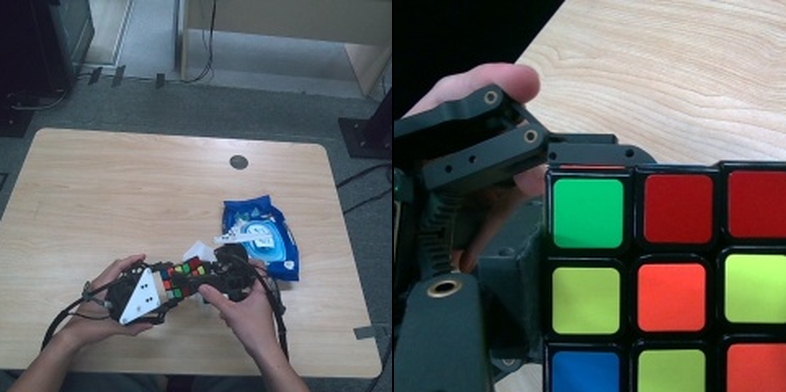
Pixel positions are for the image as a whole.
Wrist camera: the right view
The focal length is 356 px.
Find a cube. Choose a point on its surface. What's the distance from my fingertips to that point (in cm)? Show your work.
Where the fingertips would meet: at (661, 223), depth ≈ 11.2 cm
Cube: at (672, 276), depth ≈ 8.2 cm
Forward = object depth - fingertip depth = 8.2 - 11.2 = -3.0 cm
Right of the fingertips ≈ 0.0 cm
Down from the fingertips ≈ 1.0 cm
Straight-line distance = sqrt(forward^2 + right^2 + down^2) = sqrt((-3.0)^2 + 0.0^2 + 1.0^2) = 3.2 cm
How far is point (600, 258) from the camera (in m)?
0.081
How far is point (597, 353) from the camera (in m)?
0.082
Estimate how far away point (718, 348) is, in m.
0.083
